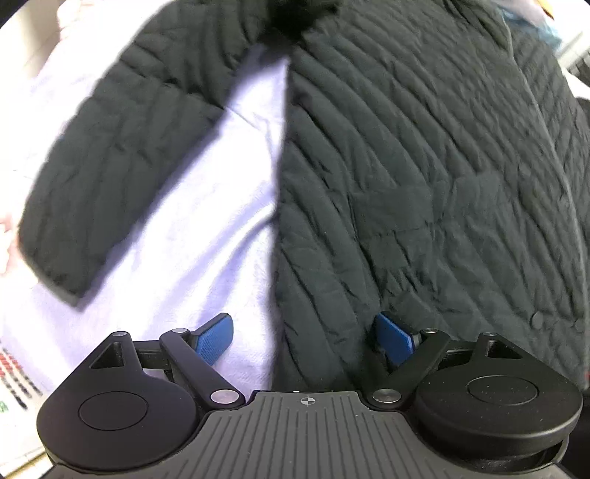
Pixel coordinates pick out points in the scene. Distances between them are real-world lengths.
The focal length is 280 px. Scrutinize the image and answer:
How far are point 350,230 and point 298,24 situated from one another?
20.5 cm

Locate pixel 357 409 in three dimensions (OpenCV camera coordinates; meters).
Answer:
(0.013, 0.038, 0.059)

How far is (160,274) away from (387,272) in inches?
5.64

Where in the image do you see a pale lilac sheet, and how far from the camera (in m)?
[229, 192], 0.182 m

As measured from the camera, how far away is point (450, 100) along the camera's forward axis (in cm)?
18.7

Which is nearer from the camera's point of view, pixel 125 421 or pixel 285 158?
pixel 125 421

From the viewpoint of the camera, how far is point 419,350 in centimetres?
8.7

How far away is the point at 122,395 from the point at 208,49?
0.774 feet

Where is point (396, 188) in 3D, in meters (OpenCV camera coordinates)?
(0.060, -0.042, 0.170)

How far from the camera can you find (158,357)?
0.087 meters

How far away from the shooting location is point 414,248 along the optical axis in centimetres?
16.2

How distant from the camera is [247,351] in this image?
154 millimetres

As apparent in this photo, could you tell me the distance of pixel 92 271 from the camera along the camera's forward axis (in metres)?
0.154

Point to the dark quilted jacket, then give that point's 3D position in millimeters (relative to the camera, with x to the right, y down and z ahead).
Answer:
[405,166], at (69, -58, 173)

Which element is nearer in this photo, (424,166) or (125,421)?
(125,421)

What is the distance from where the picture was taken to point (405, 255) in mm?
161

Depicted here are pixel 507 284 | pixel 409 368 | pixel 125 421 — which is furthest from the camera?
pixel 507 284

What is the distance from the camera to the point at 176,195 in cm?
17.9

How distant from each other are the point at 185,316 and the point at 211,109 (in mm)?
146
